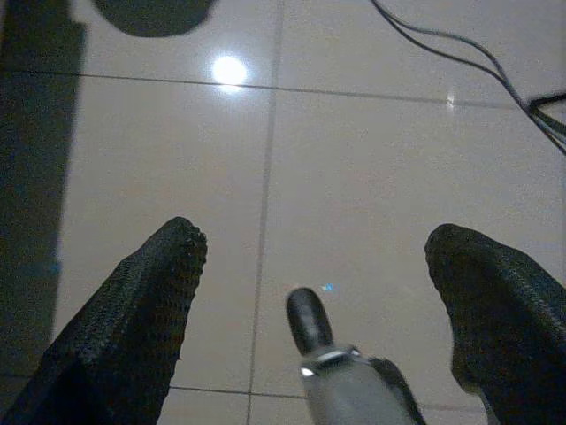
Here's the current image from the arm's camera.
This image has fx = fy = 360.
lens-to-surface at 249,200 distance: 68.8 centimetres
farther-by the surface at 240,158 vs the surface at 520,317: 63.4 centimetres
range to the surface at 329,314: 66.0 centimetres
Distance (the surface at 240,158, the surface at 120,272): 64.0 centimetres
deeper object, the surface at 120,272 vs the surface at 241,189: The surface at 241,189
